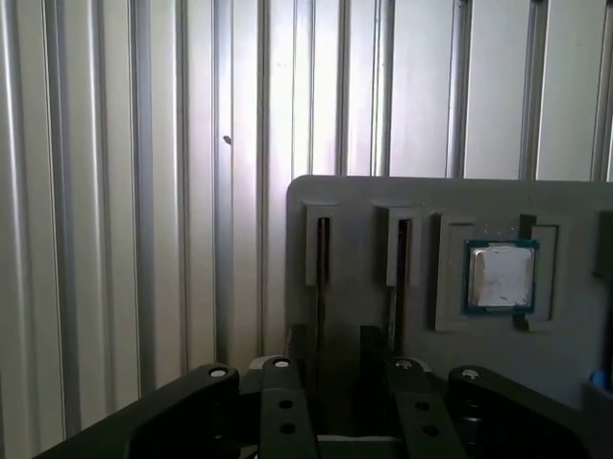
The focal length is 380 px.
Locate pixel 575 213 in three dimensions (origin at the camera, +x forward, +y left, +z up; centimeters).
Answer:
(19.1, -13.7, 0.8)

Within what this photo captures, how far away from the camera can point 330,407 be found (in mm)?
194

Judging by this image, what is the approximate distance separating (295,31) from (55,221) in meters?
0.153

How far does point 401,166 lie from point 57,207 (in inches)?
6.90

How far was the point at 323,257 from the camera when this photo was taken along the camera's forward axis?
0.178 m

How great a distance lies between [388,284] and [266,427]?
0.102m

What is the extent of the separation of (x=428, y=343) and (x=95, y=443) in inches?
6.25

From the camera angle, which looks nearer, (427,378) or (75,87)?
(427,378)

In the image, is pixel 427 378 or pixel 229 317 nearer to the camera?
pixel 427 378

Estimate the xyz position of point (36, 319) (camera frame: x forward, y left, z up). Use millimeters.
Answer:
(194, 140, -47)

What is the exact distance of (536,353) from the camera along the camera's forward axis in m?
0.197

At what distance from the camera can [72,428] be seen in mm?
200

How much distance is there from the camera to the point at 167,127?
7.42 inches

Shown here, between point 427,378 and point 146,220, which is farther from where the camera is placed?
point 146,220

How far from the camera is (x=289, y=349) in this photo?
0.447ft

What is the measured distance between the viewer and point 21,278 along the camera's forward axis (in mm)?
192

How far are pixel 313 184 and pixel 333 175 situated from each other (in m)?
0.011

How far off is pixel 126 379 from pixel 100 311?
0.039 metres

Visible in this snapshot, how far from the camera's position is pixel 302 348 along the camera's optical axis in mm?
141

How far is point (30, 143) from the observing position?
0.612 feet

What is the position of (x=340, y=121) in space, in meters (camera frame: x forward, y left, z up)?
(0.191, -0.017, 0.054)
